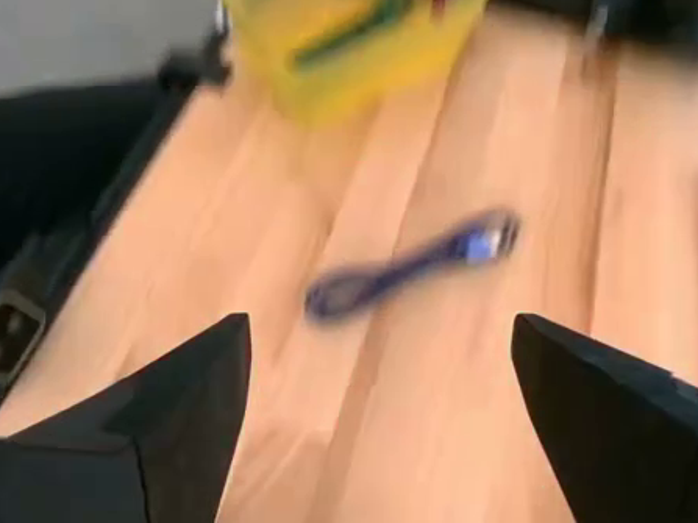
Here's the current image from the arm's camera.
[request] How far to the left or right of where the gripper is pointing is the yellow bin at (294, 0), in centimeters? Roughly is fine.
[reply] 5 cm to the left
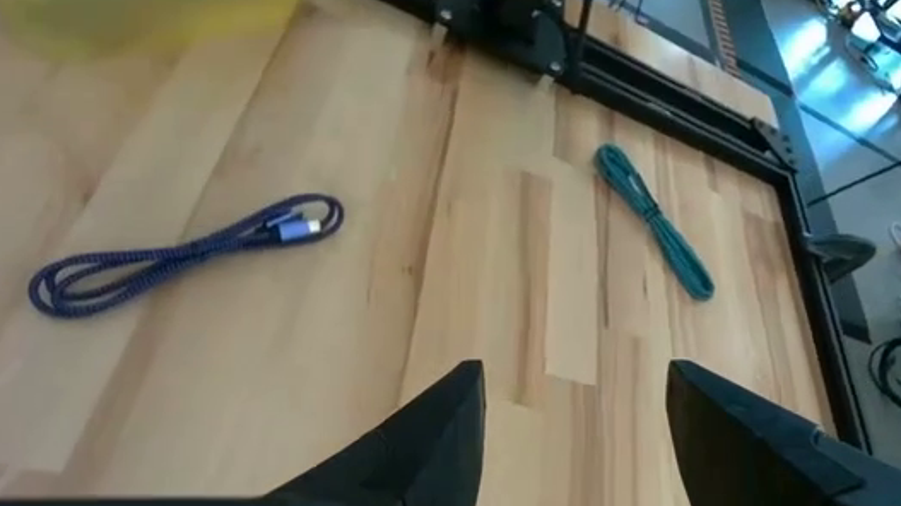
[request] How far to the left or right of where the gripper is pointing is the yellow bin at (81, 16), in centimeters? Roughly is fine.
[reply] 26 cm to the left
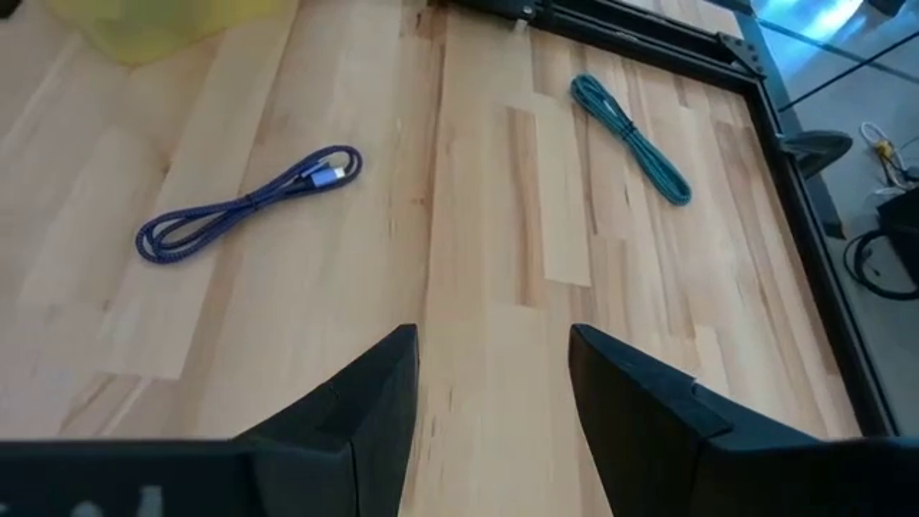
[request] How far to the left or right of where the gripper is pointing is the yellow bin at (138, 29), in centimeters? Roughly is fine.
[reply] 24 cm to the left
